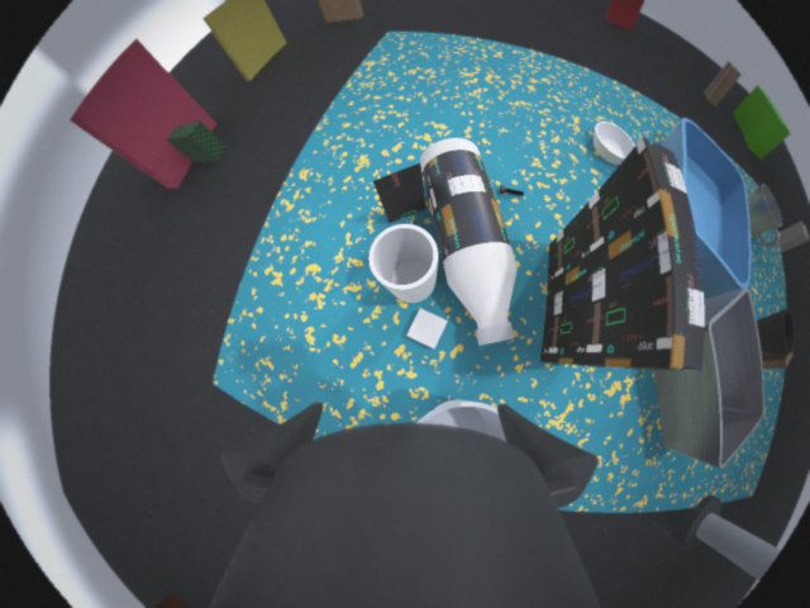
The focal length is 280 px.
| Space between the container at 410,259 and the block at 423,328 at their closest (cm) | 0.8 centimetres |
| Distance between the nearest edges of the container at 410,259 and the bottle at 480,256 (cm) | 0.7 centimetres |
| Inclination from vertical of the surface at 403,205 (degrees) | 0 deg |
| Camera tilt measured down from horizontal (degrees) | 78 deg |
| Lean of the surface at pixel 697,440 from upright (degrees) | 0 deg |
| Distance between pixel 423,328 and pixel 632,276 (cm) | 17.2 centimetres |
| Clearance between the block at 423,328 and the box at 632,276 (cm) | 9.5 centimetres |
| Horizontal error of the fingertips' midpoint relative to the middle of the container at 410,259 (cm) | 9.8 centimetres |
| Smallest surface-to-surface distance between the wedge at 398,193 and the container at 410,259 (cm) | 4.1 centimetres |
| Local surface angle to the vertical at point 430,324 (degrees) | 90 deg |
